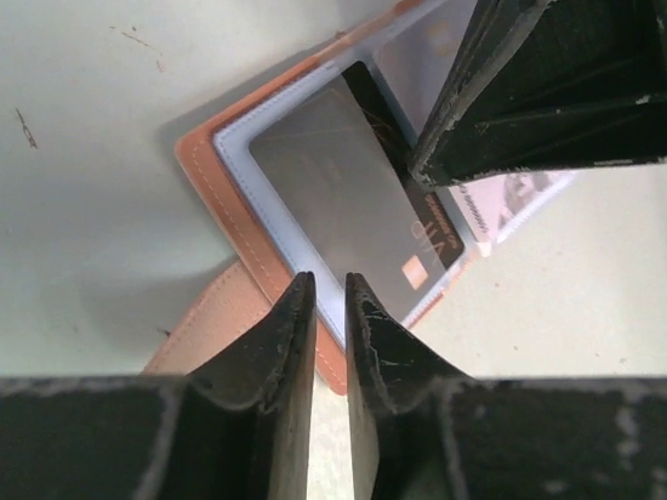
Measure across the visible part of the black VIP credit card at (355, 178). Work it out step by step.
Real size: about 8.3 cm
Endpoints: (304, 103), (430, 289)
Apparent size = sqrt((430 - 304)^2 + (289 - 103)^2) = 225 px
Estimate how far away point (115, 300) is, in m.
0.148
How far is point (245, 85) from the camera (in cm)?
16.7
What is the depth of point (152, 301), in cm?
15.3
